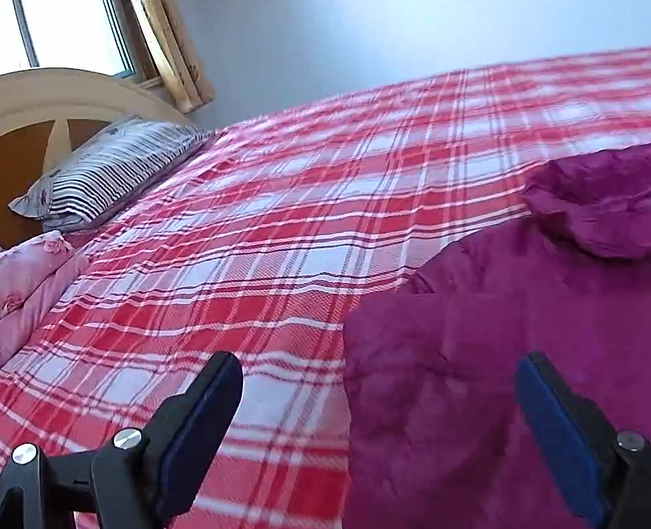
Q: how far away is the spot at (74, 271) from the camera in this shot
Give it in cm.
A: About 63.4 centimetres.
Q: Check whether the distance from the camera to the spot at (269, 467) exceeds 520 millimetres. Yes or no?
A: no
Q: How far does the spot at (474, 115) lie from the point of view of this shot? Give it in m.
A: Roughly 0.640 metres from the viewpoint.
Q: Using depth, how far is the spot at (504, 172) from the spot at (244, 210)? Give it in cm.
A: About 36.9 centimetres apart.
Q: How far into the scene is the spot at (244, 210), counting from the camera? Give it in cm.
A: Its depth is about 59.2 centimetres.
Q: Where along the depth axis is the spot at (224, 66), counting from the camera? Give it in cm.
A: It's roughly 217.3 centimetres from the lens.
